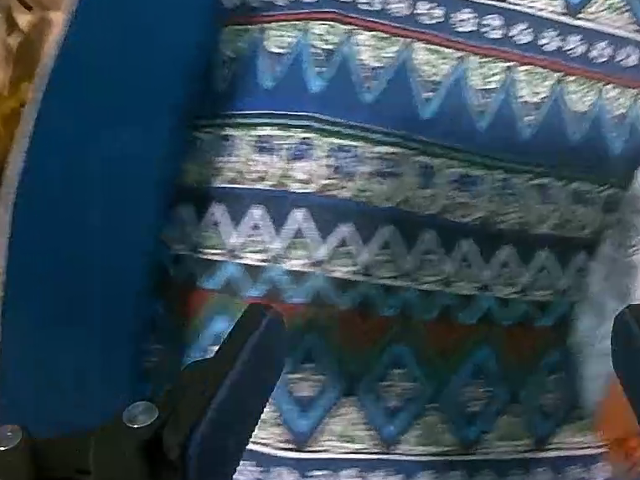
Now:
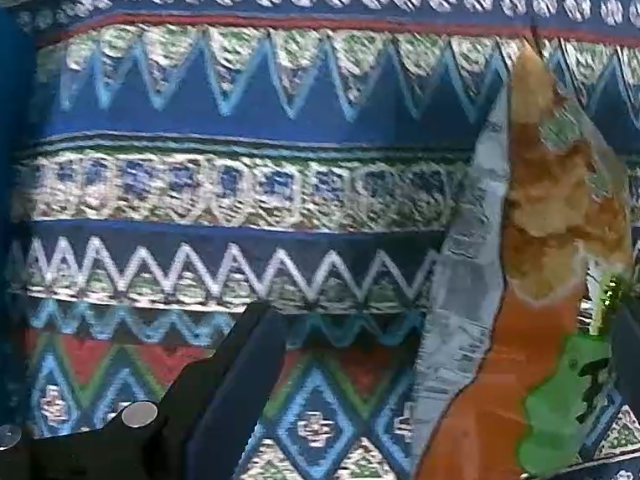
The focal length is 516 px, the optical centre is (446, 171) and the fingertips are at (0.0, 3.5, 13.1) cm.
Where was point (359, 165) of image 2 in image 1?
[533, 177]
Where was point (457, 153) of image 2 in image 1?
[607, 177]
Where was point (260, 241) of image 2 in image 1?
[451, 230]
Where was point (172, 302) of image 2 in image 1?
[367, 275]
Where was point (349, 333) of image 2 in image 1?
[514, 314]
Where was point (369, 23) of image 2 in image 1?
[549, 63]
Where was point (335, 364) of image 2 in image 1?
[500, 339]
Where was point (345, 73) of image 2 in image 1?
[525, 100]
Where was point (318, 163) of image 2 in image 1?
[501, 171]
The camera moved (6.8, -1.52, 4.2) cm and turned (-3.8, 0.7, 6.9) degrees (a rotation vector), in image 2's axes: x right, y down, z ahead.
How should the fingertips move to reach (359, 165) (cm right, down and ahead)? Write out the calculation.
Match in image 1: (533, 177)
Lens distortion: small
With the camera's turn undone = (533, 177) rotated by (3.8, -0.7, -6.9) degrees = (525, 133)
Disparity in x = 525 - 359 = 166 px
Pixels from centre = 525 - 446 = 79 px
Depth = (focal length · move right - pixels from centre · move ahead) / disparity = (516 · 6.8 - 79 · 4.2) / 166 = (3508.8 - 331.8) / 166 = 3177 / 166 = 19.1 cm
Right of the camera = (x - centre x) · depth / focal length = (359 - 446) · 19.1 / 516 = -3.2 cm
Down from the camera = (y - centre y) · depth / focal length = (165 - 171) · 19.1 / 516 = -0.2 cm
From the fingertips = (right, down, depth) - fingertips = (-3.2, -0.2, 19.1) - (0.0, 3.5, 13.1) = (-3.2, -3.7, 6.0) cm
If I closed now, would that point be between the fingertips? no
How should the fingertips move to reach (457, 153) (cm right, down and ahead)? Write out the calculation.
Match in image 1: (607, 177)
Lens distortion: small
With the camera's turn undone = (607, 177) rotated by (3.8, -0.7, -6.9) degrees = (598, 124)
Disparity in x = 598 - 457 = 141 px
Pixels from centre = 598 - 446 = 152 px
Depth = (focal length · move right - pixels from centre · move ahead) / disparity = (516 · 6.8 - 152 · 4.2) / 141 = (3508.8 - 638.4) / 141 = 2870.4 / 141 = 20.4 cm
Right of the camera = (x - centre x) · depth / focal length = (457 - 446) · 20.4 / 516 = 0.4 cm
Down from the camera = (y - centre y) · depth / focal length = (153 - 171) · 20.4 / 516 = -0.7 cm
From the fingertips = (right, down, depth) - fingertips = (0.4, -0.7, 20.4) - (0.0, 3.5, 13.1) = (0.4, -4.2, 7.3) cm
If I closed now, would that point be between the fingertips? no
